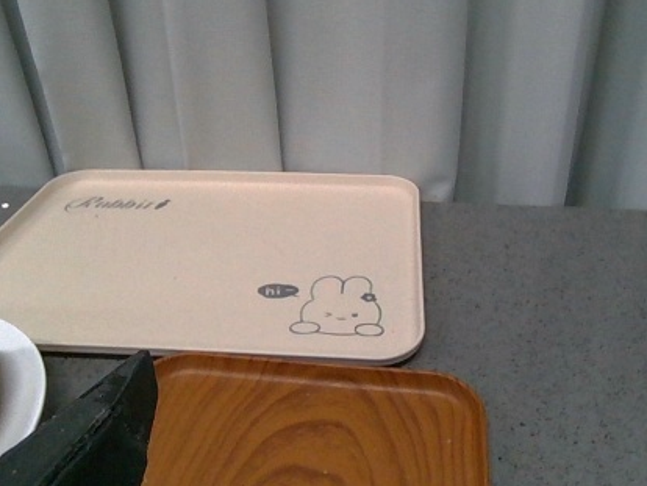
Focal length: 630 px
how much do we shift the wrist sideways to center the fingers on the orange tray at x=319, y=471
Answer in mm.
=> left by 25
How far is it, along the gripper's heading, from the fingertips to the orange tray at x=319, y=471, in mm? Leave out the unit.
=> 158
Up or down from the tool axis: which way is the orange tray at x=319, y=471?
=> down
